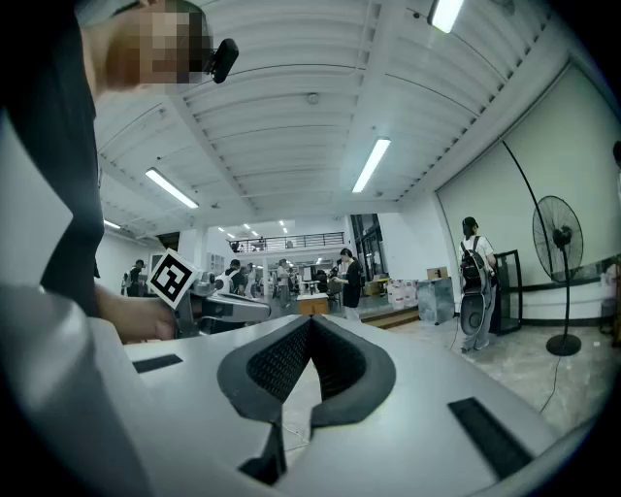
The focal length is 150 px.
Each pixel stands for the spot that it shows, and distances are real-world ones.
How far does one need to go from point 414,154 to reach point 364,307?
3399mm

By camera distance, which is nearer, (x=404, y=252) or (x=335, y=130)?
(x=335, y=130)

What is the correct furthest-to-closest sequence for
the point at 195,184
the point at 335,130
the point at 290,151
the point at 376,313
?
the point at 376,313 → the point at 195,184 → the point at 290,151 → the point at 335,130

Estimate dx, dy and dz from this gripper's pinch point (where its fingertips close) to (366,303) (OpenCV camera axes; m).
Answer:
(1.540, 1.572, 3.597)

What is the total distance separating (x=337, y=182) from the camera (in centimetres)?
270.9

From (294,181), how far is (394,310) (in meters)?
3.446

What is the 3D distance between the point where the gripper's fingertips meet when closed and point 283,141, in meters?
2.148

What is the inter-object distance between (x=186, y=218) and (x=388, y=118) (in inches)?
188.11

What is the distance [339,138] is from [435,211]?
243.9cm

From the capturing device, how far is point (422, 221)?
112.81 inches

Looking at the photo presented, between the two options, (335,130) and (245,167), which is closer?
(335,130)

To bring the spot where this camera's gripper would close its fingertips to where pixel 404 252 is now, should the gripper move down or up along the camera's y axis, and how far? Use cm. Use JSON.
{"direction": "down", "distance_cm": 19.5}

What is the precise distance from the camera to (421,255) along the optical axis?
2994mm

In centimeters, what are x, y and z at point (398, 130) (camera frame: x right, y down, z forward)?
(120.0, -154.4, 152.2)

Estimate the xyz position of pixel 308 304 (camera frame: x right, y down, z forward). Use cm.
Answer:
(-4.1, 119.7, 277.8)

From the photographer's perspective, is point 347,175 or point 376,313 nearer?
point 347,175

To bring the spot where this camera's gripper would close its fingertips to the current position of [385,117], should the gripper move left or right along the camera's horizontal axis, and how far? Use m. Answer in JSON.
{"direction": "right", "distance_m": 0.937}

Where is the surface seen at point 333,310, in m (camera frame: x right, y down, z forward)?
(0.575, 1.647, 3.437)

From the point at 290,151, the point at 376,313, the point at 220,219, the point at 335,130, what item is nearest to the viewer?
the point at 335,130

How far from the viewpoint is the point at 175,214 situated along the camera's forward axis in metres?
2.876

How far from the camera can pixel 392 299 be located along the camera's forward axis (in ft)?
10.231

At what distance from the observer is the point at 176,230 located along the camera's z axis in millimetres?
3429

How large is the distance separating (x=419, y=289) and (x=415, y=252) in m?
1.141

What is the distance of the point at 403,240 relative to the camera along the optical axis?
366.9 cm

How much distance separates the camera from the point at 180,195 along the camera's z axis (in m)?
1.928

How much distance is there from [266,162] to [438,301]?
3704 millimetres

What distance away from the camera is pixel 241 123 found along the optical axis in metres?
1.331
